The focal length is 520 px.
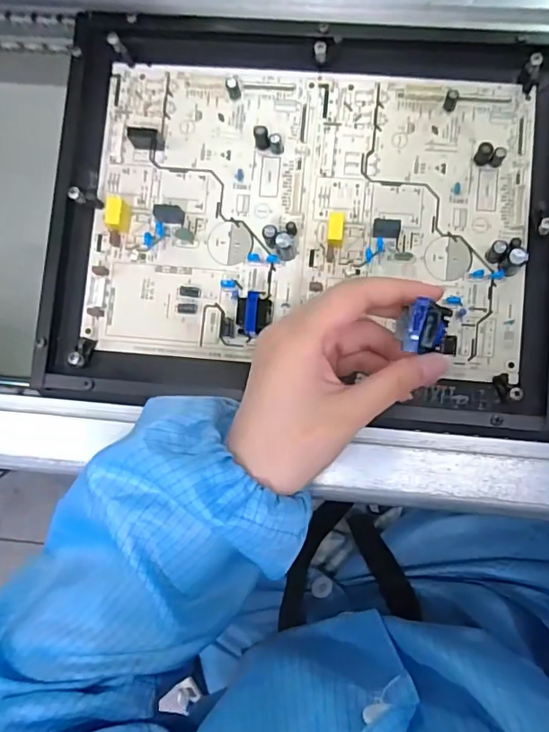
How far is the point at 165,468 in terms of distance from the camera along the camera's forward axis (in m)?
0.231

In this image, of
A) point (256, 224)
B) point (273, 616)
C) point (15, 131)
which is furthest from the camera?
point (15, 131)

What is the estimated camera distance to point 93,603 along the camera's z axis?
0.283 meters

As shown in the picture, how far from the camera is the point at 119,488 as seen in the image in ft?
0.841

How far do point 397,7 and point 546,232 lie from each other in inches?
6.99

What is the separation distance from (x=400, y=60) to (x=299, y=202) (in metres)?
0.119

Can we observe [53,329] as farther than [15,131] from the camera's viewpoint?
No

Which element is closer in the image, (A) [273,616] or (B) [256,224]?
(B) [256,224]

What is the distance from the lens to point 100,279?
1.195 feet

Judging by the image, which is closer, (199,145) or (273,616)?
(199,145)

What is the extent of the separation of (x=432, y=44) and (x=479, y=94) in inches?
1.81

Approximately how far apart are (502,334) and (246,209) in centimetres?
19.0

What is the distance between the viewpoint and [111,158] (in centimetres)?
37.4

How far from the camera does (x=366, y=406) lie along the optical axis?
24.7cm

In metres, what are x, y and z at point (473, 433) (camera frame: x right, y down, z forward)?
(0.127, 0.044, 0.321)

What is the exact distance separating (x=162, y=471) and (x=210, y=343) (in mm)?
134

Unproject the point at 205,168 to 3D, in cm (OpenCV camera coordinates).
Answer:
(-4.6, -13.4, 36.7)

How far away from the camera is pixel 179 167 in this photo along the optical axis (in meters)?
0.370

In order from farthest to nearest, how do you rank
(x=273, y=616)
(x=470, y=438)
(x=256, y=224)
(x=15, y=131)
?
(x=15, y=131)
(x=273, y=616)
(x=256, y=224)
(x=470, y=438)

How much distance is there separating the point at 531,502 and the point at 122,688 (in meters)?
0.256

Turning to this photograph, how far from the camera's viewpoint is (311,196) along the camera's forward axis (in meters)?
0.355

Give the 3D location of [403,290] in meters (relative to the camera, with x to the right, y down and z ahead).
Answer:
(0.063, -0.036, 0.248)

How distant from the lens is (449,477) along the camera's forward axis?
12.23 inches
